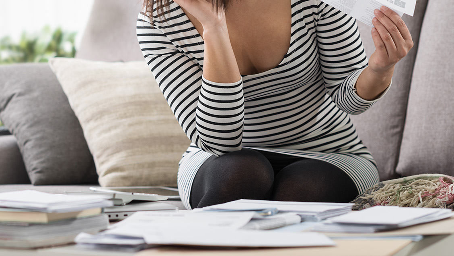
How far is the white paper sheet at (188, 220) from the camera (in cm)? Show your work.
Edge pixels: (110, 226), (253, 215)
Real size ≈ 21.6 cm
Size in pixels = √((253 - 110)² + (226 - 215)²) = 143 px
Focal length ≈ 1670 px
Distance = focal length × real size / size in pixels = 1670 × 21.6 / 143 = 252.3 cm
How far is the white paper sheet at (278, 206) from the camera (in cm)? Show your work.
Edge pixels: (206, 206), (351, 208)
Real size ≈ 22.7 cm
Size in pixels = √((351 - 206)² + (208 - 206)²) = 145 px
Distance = focal length × real size / size in pixels = 1670 × 22.7 / 145 = 261.4 cm
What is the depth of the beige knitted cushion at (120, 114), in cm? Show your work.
Edge pixels: (50, 60), (176, 184)
Real size ≈ 35.9 cm
Size in pixels = √((176 - 50)² + (184 - 60)²) = 177 px
Distance = focal length × real size / size in pixels = 1670 × 35.9 / 177 = 338.7 cm
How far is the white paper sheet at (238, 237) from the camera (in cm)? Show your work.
Edge pixels: (146, 234), (333, 241)
Real size ≈ 26.9 cm
Size in pixels = √((333 - 146)² + (241 - 234)²) = 187 px
Distance = focal length × real size / size in pixels = 1670 × 26.9 / 187 = 240.2 cm
